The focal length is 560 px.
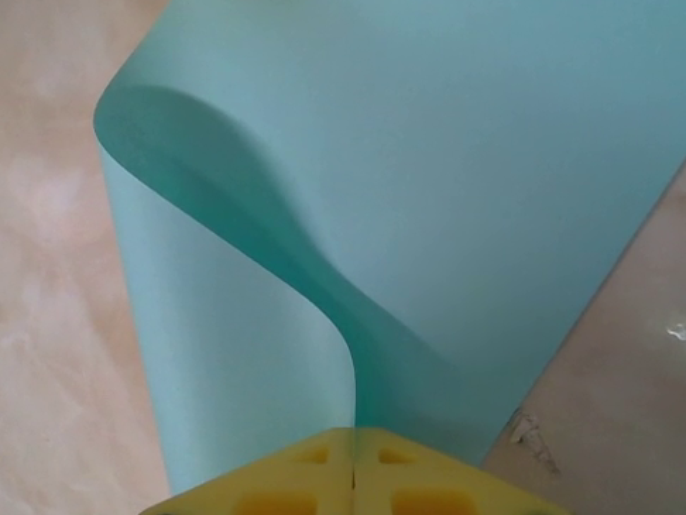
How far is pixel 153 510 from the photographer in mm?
67

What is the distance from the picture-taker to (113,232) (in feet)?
0.395

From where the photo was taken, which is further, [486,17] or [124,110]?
[124,110]

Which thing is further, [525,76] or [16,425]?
[16,425]

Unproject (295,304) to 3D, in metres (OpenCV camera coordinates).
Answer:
(-0.008, 0.008, 0.100)

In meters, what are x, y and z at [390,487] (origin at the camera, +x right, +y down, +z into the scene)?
(0.006, 0.029, 0.071)

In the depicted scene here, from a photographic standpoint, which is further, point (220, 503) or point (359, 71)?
point (359, 71)

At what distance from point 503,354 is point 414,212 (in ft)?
0.091

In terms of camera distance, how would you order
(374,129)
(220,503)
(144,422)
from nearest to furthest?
(220,503)
(374,129)
(144,422)

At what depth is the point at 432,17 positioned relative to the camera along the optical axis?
0.295ft

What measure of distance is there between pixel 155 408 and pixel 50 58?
0.081 m

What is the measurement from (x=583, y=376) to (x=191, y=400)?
71 millimetres

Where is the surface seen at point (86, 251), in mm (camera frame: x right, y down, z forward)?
(-57, -1, 123)

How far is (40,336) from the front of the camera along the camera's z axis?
0.130m

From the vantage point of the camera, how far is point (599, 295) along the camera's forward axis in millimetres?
87

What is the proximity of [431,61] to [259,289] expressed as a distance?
50mm

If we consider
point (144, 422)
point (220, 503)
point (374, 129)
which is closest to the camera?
point (220, 503)

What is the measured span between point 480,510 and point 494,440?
29 millimetres

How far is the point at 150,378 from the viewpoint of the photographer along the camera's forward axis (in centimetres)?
11.3

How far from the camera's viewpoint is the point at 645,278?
0.278 ft

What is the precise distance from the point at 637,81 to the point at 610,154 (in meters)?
0.012

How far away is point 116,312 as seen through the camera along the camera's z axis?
12.2 cm

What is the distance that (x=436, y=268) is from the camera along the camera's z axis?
0.093 meters
